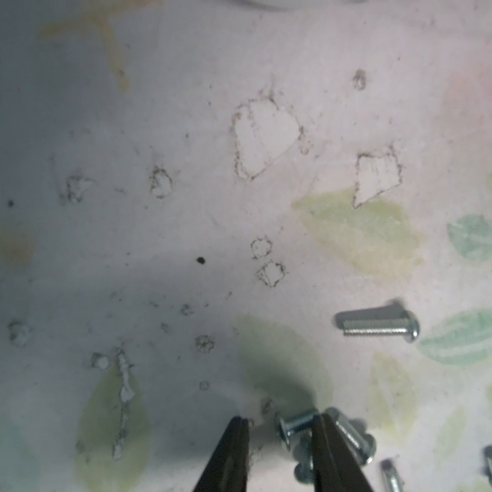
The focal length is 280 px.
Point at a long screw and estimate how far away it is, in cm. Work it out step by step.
Location: (405, 326)
Opposite edges: (344, 334), (419, 327)
Span in pixels = sqrt((419 - 344)^2 + (334 - 327)^2) = 75 px
Actual span: about 2.4 cm
Distance from the camera = focal length * actual span / span in pixels = 280 * 2.4 / 75 = 9.0 cm
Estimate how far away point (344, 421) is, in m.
0.100
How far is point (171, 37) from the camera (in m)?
0.072
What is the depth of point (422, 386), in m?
0.100
